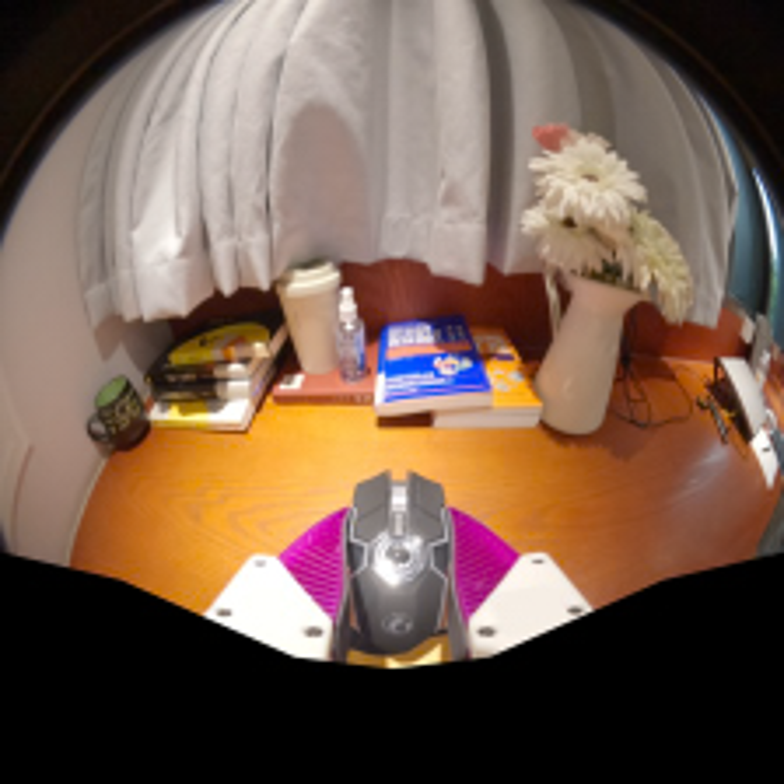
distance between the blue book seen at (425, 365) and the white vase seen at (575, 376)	206 mm
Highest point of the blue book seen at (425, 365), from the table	62 mm
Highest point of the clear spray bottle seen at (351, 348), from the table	157 mm
